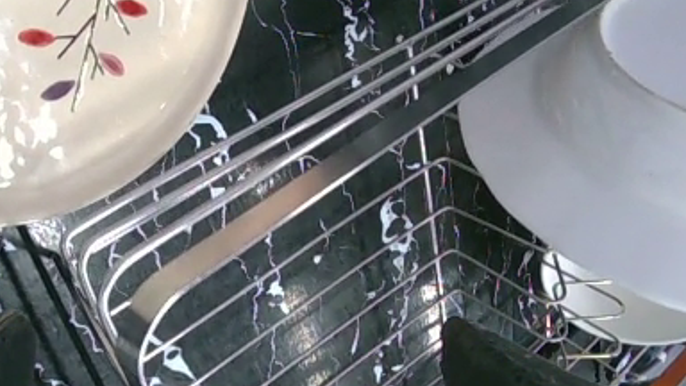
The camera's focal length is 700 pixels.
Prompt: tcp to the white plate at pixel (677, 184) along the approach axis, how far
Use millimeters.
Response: 93 mm

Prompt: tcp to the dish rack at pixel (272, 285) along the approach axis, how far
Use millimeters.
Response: 139 mm

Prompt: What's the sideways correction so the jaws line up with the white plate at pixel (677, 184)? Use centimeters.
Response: right: 15.4 cm

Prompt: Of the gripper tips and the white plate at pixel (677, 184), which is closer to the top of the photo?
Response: the white plate at pixel (677, 184)

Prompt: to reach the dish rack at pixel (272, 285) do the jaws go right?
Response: yes

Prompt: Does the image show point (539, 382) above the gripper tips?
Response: no

